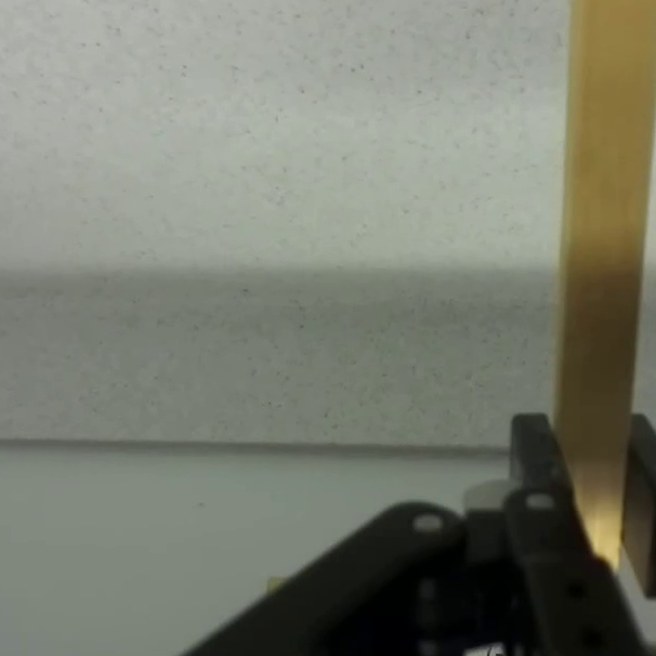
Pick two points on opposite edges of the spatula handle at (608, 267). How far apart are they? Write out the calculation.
Physical size ≈ 1.4 cm
Edges: (559, 264), (642, 270)
Size in the image = √((642 − 559)² + (270 − 264)²) = 83 px
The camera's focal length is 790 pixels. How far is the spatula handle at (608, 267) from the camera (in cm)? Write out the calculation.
Distance = focal length × physical size / size in the image = 790 × 1.4 / 83 = 13.3 cm
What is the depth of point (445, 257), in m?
0.466
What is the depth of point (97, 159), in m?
0.406
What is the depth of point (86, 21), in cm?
32.4
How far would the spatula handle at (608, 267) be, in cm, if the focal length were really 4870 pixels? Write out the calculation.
Distance = focal length × physical size / size in the image = 4870 × 1.4 / 83 = 82.1 cm
